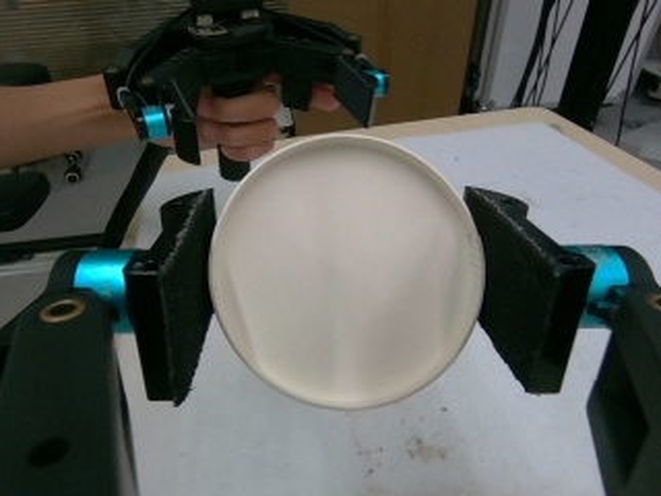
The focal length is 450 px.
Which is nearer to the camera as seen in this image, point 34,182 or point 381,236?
point 381,236

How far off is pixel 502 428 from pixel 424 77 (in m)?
1.84

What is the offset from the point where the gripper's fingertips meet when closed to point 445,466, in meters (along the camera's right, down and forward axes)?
(0.058, 0.109, 0.128)

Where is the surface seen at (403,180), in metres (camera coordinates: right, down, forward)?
(0.014, -0.013, 0.086)

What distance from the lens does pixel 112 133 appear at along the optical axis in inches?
14.37

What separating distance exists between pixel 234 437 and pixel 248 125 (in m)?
0.19

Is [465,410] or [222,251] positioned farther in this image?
[465,410]

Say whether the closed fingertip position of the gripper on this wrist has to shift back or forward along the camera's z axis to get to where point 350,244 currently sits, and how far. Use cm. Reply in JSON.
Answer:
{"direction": "back", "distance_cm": 2.5}

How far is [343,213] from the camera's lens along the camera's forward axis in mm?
87

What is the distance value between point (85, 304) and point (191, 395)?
23.2 centimetres

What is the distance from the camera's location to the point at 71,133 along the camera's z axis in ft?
1.17

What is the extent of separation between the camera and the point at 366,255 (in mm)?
88

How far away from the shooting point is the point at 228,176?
1.058ft

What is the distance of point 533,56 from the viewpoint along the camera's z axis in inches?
47.11

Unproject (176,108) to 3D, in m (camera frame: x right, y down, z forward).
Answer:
(-0.068, -0.061, 0.193)

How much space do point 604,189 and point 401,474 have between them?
374mm

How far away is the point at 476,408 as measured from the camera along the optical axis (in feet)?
0.88

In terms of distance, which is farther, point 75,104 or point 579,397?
point 75,104

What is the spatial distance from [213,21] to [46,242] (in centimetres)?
146.9

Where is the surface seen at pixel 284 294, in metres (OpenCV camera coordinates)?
(-0.009, 0.009, 0.090)

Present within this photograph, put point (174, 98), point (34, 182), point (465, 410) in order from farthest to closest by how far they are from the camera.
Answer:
point (34, 182) > point (465, 410) > point (174, 98)

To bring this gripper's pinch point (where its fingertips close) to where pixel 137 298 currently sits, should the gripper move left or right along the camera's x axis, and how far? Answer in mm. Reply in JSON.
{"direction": "left", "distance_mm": 33}

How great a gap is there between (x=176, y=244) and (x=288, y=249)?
2.2 cm

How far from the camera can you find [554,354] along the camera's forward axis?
77 mm

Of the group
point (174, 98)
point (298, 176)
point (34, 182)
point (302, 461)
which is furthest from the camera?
point (34, 182)

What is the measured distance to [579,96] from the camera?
131.9 cm

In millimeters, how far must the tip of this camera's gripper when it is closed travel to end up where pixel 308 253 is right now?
26
